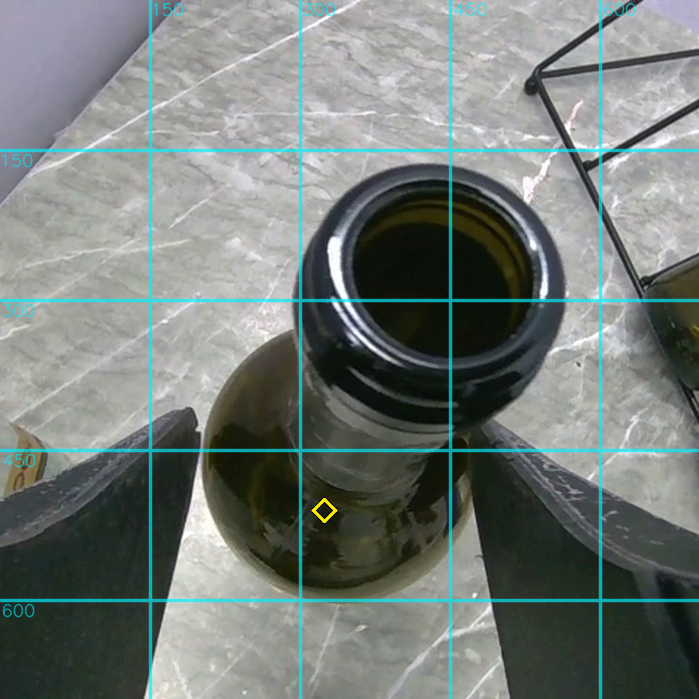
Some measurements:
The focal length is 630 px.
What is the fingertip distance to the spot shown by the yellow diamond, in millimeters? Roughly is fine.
19 mm.
